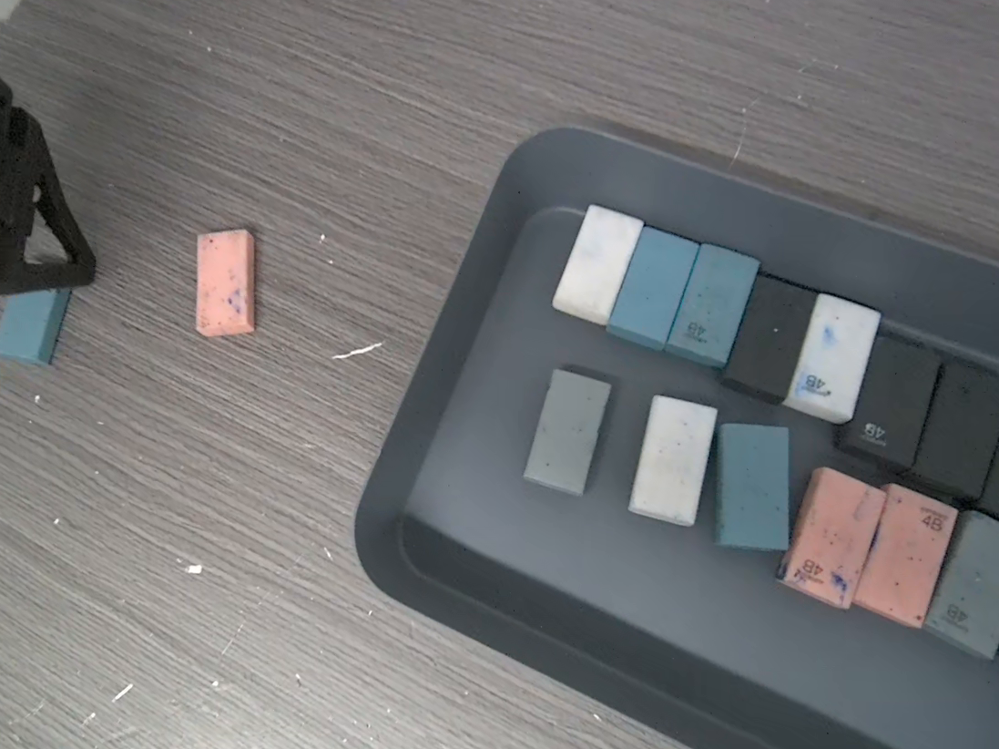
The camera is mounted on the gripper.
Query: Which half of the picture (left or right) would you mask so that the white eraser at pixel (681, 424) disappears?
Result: Right.
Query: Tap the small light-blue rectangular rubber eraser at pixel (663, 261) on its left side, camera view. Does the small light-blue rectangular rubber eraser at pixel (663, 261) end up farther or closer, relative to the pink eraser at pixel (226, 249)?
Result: Farther.
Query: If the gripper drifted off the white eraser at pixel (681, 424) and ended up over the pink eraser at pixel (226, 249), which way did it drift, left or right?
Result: Left.
